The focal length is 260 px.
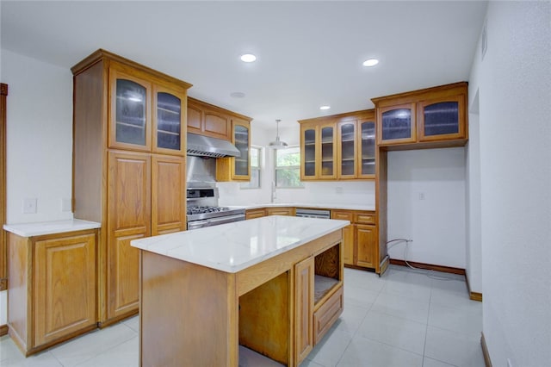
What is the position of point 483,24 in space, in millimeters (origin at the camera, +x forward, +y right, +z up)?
(1961, 1555, 1188)

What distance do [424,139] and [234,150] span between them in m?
2.64

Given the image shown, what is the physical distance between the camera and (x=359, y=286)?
3361mm

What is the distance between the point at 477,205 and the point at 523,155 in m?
2.12

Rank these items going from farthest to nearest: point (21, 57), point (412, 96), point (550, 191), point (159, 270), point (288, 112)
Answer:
point (288, 112) > point (412, 96) > point (21, 57) > point (159, 270) > point (550, 191)

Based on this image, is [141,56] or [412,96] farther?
[412,96]

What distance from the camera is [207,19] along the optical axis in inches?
75.8

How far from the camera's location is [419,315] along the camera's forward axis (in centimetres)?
260

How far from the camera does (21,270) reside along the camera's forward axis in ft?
6.84

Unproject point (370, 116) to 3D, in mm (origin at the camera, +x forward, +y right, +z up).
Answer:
(4113, 1493, 1047)

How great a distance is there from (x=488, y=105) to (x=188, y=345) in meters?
2.40

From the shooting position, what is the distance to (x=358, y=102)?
3789mm

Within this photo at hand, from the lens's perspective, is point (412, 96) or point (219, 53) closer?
point (219, 53)

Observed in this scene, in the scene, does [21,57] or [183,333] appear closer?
[183,333]

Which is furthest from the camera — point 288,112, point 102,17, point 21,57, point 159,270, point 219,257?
point 288,112

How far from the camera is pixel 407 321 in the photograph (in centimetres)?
249

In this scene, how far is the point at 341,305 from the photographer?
2480 mm

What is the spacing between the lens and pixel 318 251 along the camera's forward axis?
2053 millimetres

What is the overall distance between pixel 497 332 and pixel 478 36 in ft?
7.20

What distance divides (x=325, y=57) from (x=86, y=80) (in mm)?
2331

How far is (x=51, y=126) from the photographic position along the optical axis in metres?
2.55

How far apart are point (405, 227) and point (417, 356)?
244 centimetres

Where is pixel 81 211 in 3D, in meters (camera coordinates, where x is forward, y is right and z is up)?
(2.59, -1.92, -0.28)
